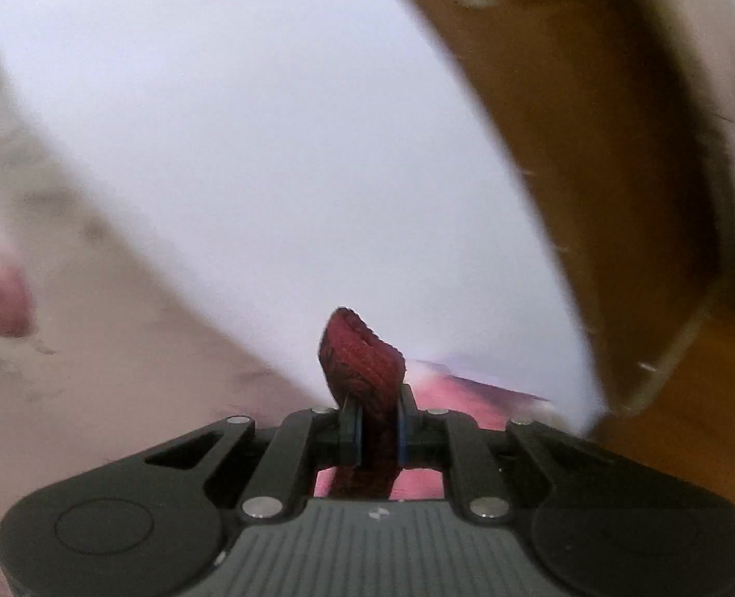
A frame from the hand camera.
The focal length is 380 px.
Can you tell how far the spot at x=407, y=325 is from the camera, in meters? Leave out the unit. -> 0.443
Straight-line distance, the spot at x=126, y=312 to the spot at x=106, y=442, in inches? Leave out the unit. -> 6.2
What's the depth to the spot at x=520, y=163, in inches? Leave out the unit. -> 17.1
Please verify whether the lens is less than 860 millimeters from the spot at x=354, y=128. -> yes
